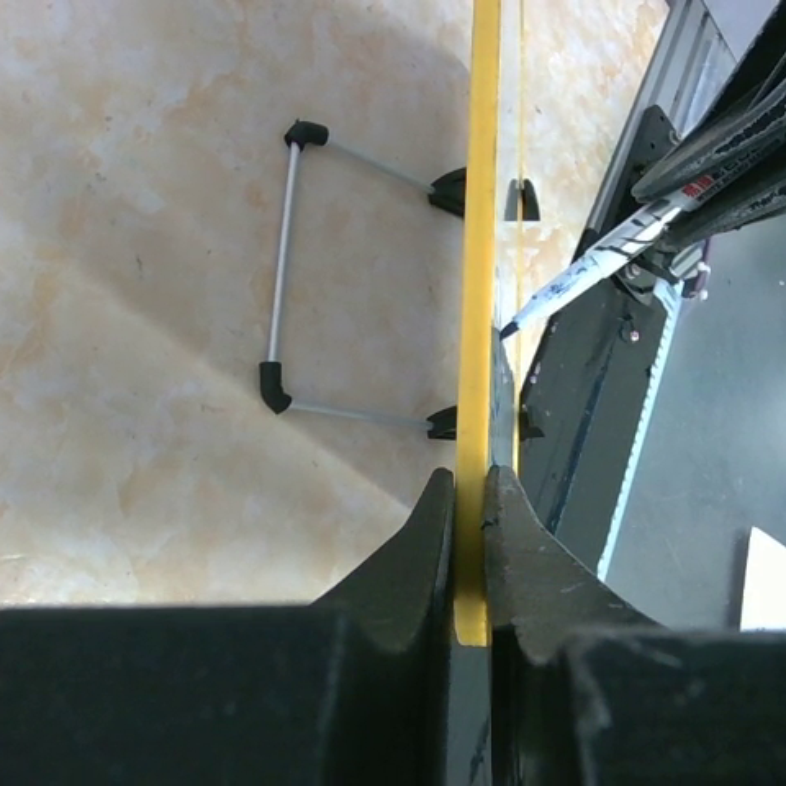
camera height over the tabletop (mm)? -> approx. 312mm
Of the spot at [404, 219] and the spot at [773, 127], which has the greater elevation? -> the spot at [773, 127]
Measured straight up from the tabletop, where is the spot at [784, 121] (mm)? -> approx. 250mm
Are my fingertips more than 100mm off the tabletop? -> yes
